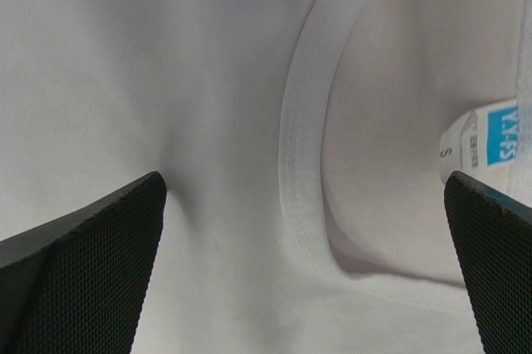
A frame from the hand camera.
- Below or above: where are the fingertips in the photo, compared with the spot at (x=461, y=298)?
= above
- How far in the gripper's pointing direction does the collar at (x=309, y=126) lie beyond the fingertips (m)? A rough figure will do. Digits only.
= 0.01
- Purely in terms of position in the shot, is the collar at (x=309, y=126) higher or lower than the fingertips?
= higher
